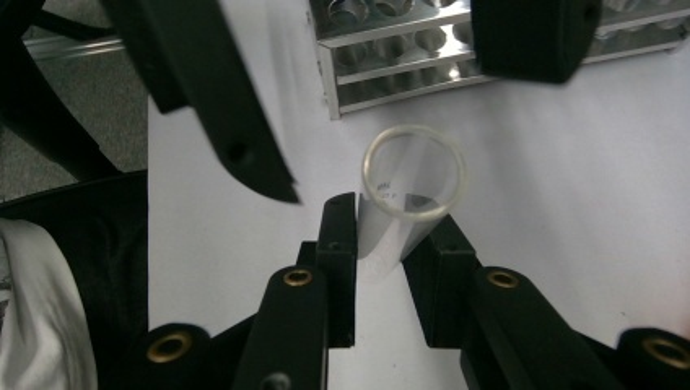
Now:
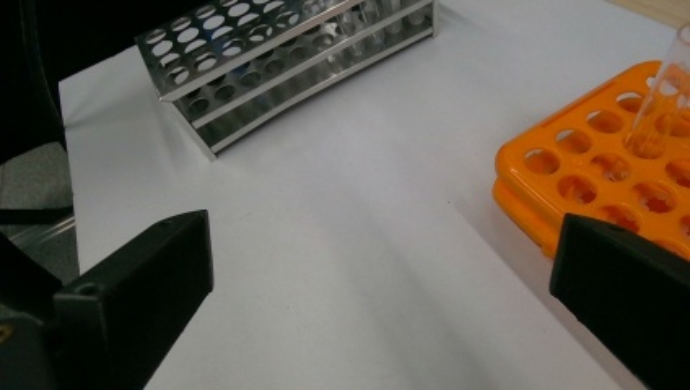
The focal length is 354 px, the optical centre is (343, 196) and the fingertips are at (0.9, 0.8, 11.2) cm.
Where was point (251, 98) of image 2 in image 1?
[425, 67]
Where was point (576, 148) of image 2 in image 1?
out of view
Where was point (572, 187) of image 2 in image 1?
out of view
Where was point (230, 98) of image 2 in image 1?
[397, 62]
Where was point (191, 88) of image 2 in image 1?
[362, 39]
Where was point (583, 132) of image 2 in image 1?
out of view
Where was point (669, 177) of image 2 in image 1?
out of view
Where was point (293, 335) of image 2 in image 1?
out of view
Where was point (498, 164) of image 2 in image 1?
out of view
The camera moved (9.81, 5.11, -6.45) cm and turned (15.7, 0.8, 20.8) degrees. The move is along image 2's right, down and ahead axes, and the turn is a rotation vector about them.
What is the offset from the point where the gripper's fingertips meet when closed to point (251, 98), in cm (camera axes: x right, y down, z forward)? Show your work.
Same point in image 1: (425, 67)
Lens distortion: small
Without the rotation = (425, 67) rotated by (-15.7, -0.8, -20.8) degrees = (384, 149)
Parallax in x = 384 - 251 = 133 px
Pixels from centre = 384 - 343 = 41 px
Depth = (focal length * move right - pixels from centre * move ahead) / parallax = (354 * 9.81 - 41 * (-6.45)) / 133 = (3472.74 - (-264.45)) / 133 = 3737.19 / 133 = 28.1 cm
Right of the camera = (x - centre x) * depth / focal length = (251 - 343) * 28.1 / 354 = -7.3 cm
Down from the camera = (y - centre y) * depth / focal length = (98 - 196) * 28.1 / 354 = -7.8 cm
From the fingertips = (right, down, depth) - fingertips = (-7.3, -7.8, 28.1) - (0.9, 0.8, 11.2) = (-8.2, -8.6, 16.9) cm
Is that point where the fingertips would close? no
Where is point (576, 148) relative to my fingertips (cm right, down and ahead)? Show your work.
Same point in image 1: out of view, so can't triangulate
Depth ~ 19.2 cm
Right of the camera ~ 12.8 cm
Down from the camera ~ -2.6 cm
From the fingertips = (right, down, depth) - fingertips = (12.8, -2.6, 19.2) - (0.9, 0.8, 11.2) = (11.9, -3.4, 8.0) cm
Is that point where the fingertips would close? no
